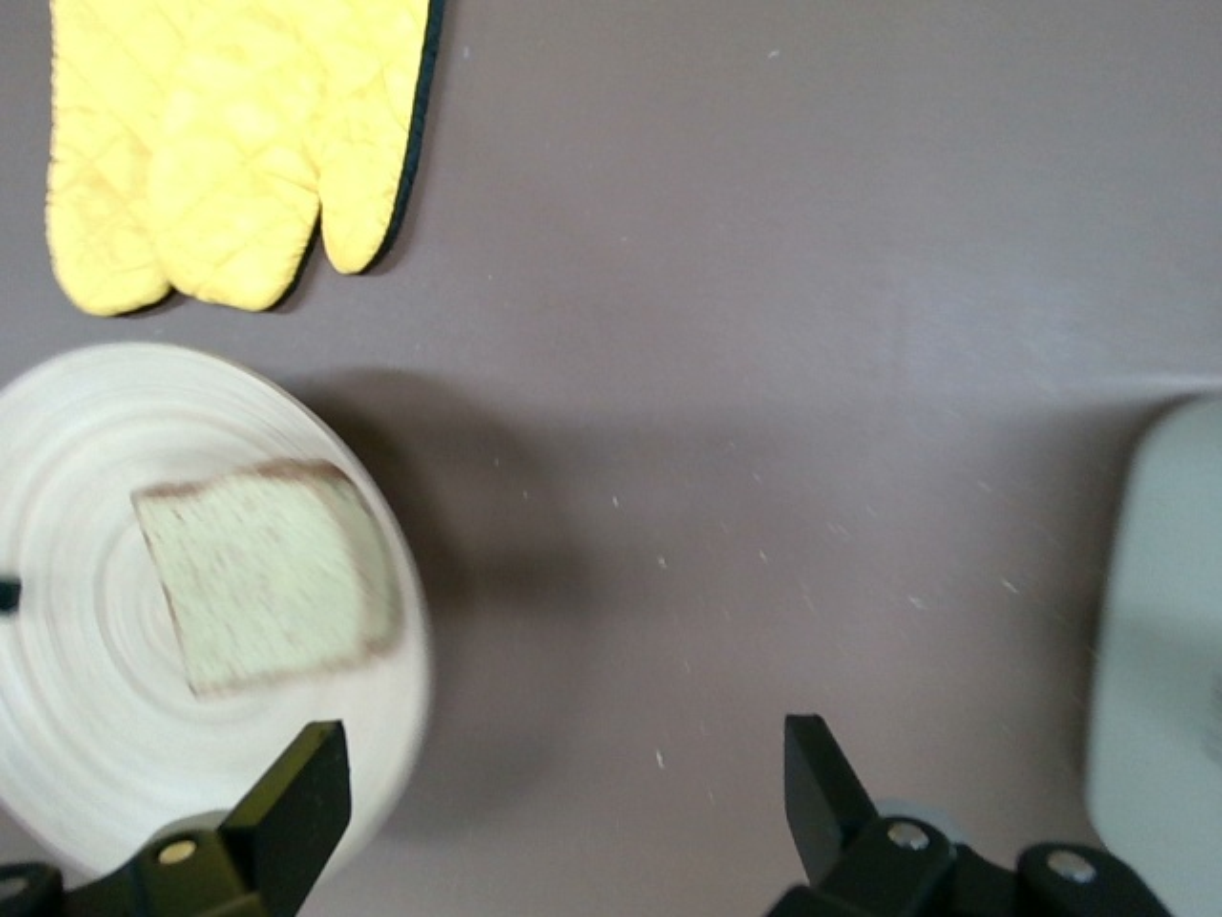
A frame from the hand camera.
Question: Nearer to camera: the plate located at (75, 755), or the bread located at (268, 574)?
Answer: bread

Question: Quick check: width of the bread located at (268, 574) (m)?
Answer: 0.105

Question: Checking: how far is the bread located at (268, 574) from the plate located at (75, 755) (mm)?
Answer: 211

